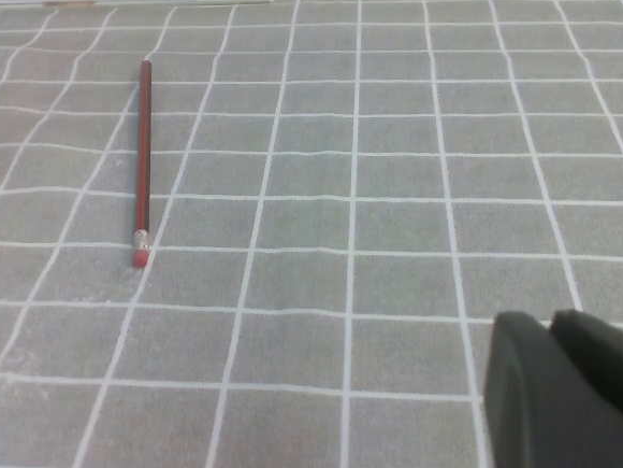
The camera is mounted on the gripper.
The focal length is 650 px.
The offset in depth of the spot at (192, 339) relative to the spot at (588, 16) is -200 mm.
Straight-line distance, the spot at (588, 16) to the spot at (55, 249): 391 mm.
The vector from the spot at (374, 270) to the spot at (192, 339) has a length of 88 mm.
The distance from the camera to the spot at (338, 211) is 329 mm.
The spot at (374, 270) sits 298 mm from the camera.
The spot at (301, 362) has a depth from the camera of 262 mm.
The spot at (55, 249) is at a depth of 316 mm.
